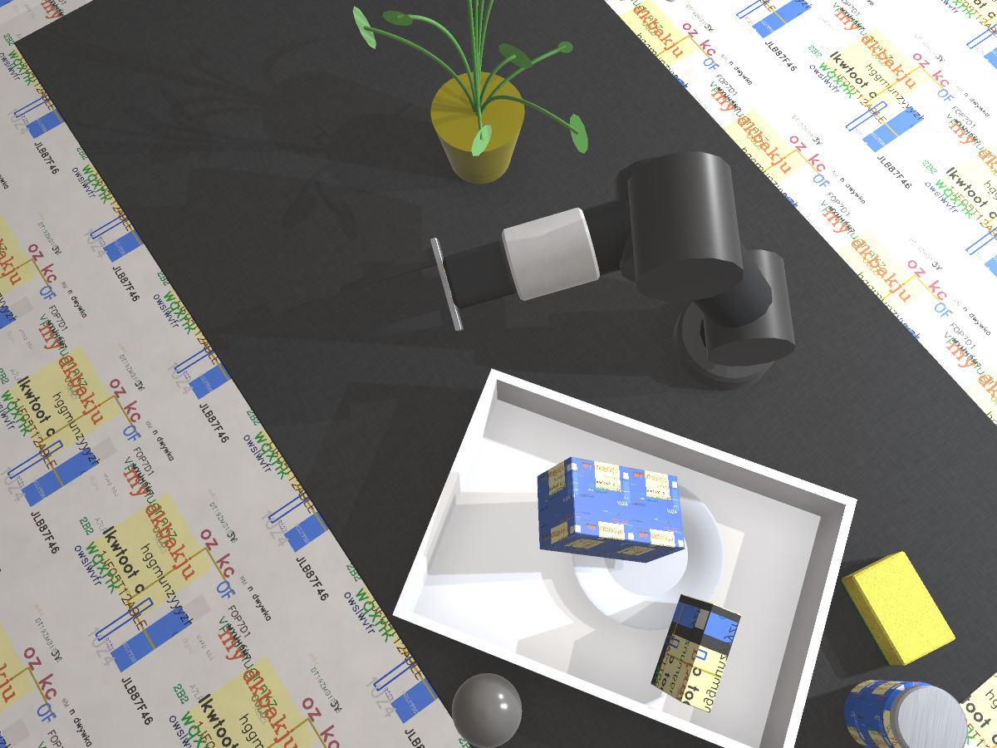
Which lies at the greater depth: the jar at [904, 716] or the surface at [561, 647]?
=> The surface at [561, 647]
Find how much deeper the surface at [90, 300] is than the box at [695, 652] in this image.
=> 92.0 cm
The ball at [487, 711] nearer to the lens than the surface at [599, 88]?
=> Yes
